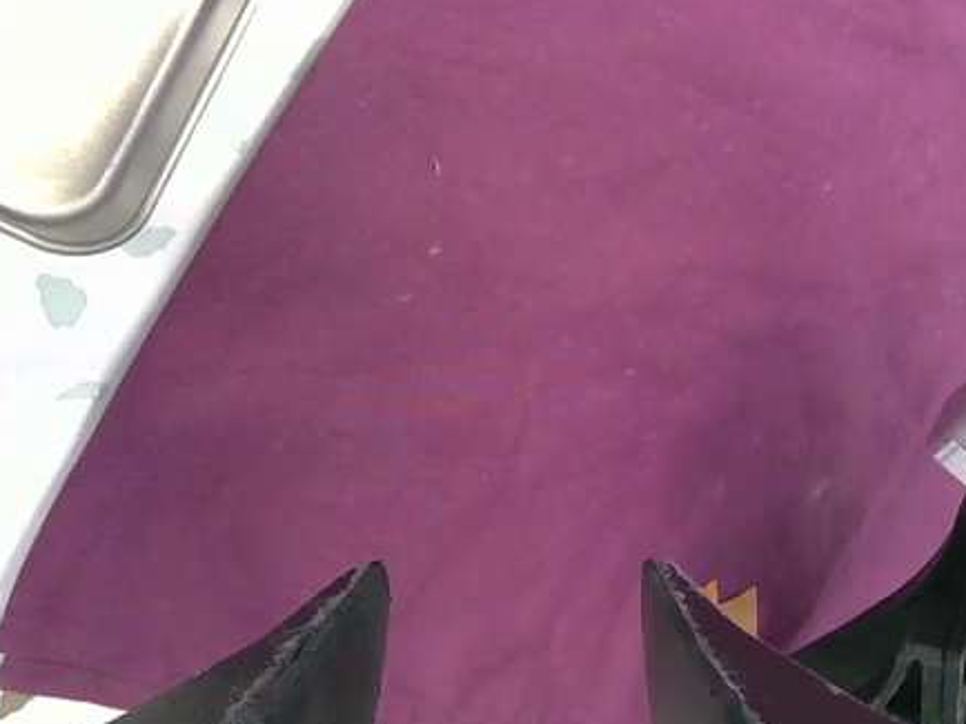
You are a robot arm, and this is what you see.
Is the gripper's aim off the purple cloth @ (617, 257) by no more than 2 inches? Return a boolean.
True
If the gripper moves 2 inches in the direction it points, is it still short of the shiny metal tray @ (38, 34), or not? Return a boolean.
True
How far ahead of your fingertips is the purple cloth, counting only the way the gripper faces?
Around 4.7 inches to go.
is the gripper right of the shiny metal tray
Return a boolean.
True
